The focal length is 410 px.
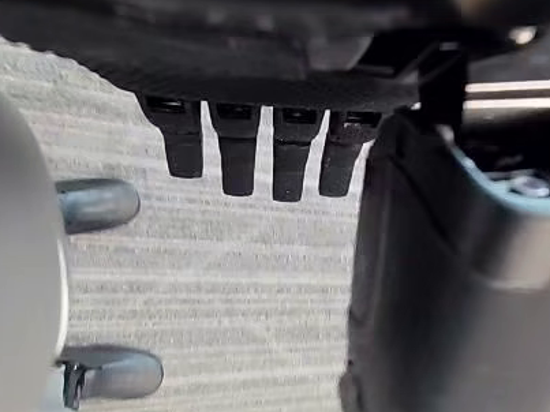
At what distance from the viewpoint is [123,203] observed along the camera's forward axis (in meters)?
0.573

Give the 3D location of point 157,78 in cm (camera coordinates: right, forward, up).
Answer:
(-2.0, 7.5, 2.2)

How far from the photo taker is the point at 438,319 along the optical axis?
0.069 m

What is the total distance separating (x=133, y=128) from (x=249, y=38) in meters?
0.603

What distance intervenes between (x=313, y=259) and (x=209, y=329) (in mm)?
200

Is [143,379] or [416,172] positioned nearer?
[416,172]

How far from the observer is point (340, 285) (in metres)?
0.724

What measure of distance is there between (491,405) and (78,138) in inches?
24.35

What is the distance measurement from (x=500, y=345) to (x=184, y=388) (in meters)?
0.656

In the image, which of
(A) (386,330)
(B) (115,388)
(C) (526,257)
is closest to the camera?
(C) (526,257)

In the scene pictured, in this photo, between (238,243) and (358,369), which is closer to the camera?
(358,369)

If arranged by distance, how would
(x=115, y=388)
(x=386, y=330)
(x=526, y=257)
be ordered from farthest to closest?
(x=115, y=388) > (x=386, y=330) > (x=526, y=257)

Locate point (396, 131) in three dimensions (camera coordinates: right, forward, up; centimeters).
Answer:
(2.0, 6.7, 1.2)

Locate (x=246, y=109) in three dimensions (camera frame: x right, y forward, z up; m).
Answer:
(-0.009, 0.131, 0.030)

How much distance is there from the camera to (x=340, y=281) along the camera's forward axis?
0.723 meters

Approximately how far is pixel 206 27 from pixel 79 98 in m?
0.614

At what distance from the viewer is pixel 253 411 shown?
2.235 ft

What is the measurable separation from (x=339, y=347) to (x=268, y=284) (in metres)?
0.179

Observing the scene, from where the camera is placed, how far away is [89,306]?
611mm

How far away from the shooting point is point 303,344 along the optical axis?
0.706 m

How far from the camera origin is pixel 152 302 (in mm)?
633

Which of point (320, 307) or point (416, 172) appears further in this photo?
point (320, 307)

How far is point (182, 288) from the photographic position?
64.3 cm
